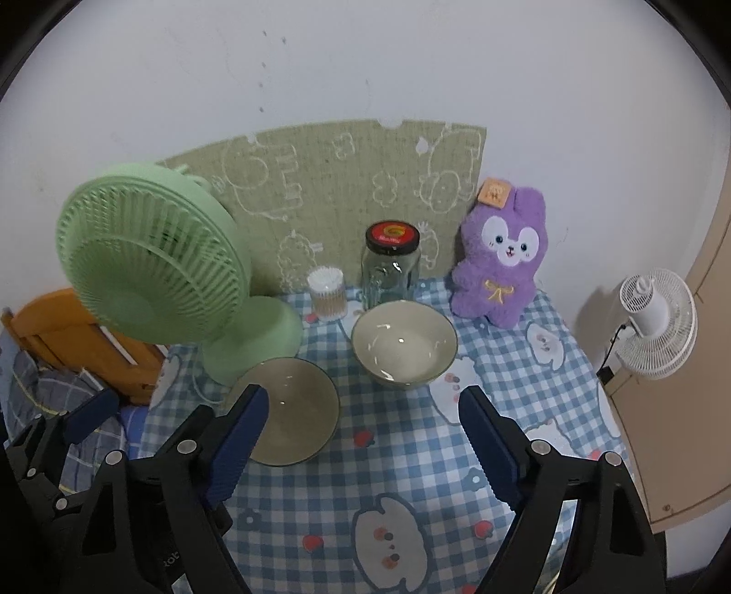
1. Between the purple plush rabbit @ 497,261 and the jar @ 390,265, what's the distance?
That's roughly 155 millimetres.
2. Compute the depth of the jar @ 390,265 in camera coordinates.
It's about 352 millimetres away.
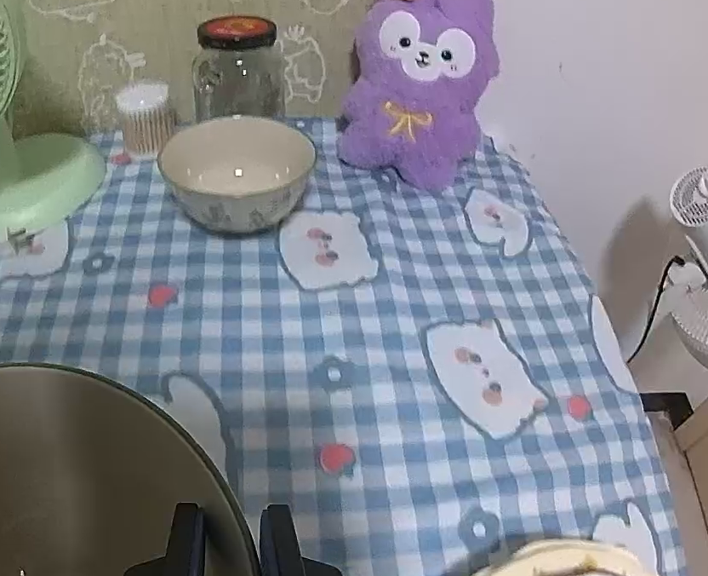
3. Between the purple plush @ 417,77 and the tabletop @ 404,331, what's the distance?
That's roughly 239 millimetres.
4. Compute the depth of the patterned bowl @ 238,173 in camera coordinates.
It's about 443 millimetres away.
